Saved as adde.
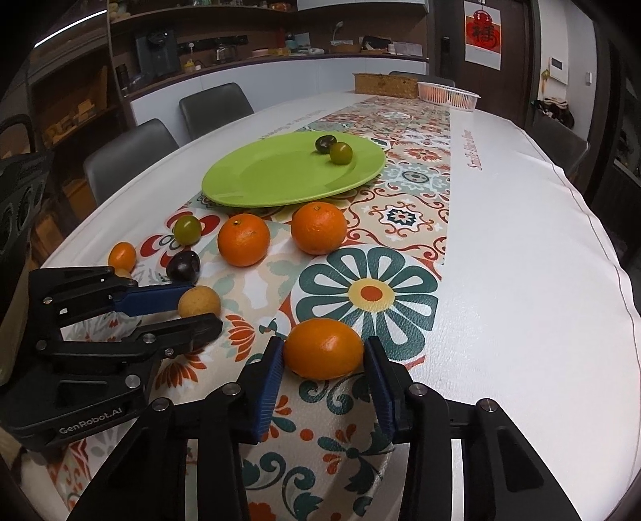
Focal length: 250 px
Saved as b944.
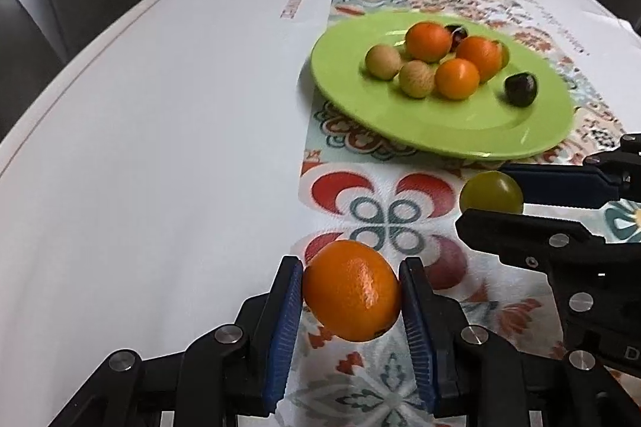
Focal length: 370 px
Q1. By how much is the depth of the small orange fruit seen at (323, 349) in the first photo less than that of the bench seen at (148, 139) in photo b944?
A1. 13.0 cm

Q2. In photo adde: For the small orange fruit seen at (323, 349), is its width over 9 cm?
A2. no

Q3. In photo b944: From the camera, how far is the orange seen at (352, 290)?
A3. 10.3 cm

